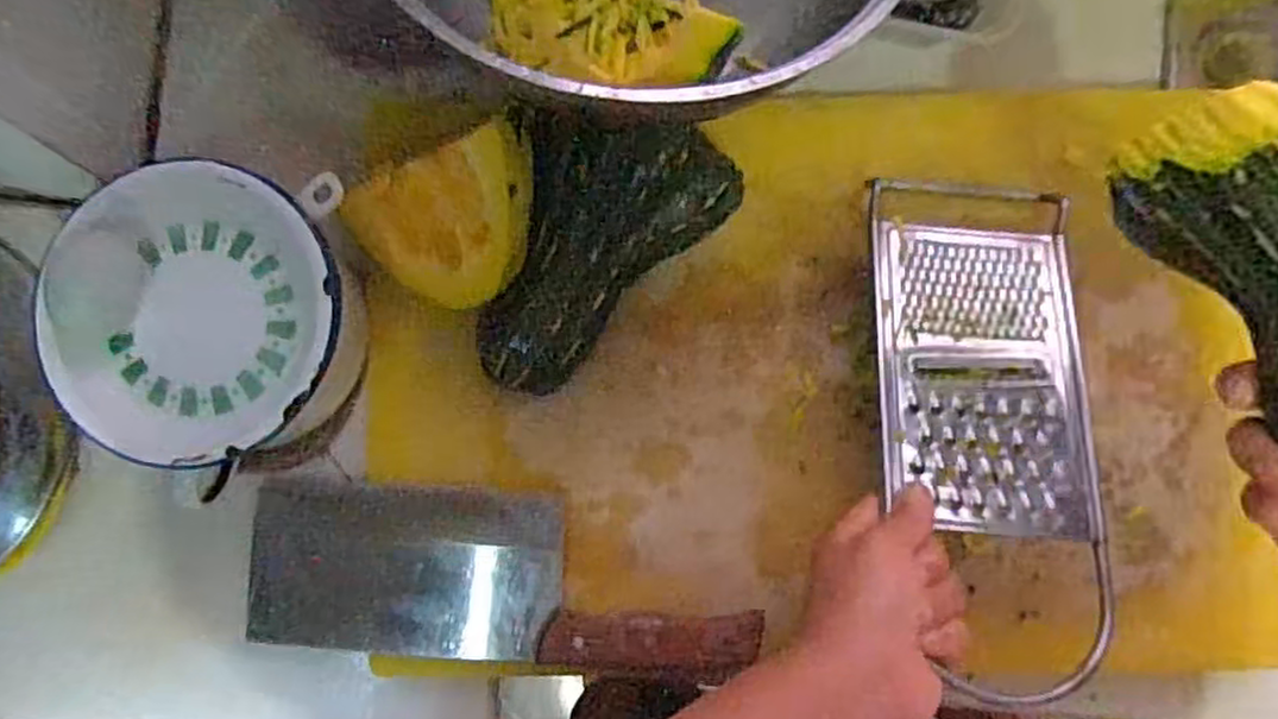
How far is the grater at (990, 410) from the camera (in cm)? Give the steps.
Edge pixels: (953, 182), (1019, 708)
True size ≈ 28.1 cm
Apparent size = √((1019 - 953)² + (708 - 182)²) = 530 px
Focal length ≈ 840 px
Depth = focal length × true size / apparent size = 840 × 28.1 / 530 = 44.5 cm
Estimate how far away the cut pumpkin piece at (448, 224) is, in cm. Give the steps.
Edge pixels: (347, 229), (529, 146)
True size ≈ 10.5 cm
Apparent size = √((529 - 347)² + (229 - 146)²) = 200 px
Depth = focal length × true size / apparent size = 840 × 10.5 / 200 = 44.1 cm
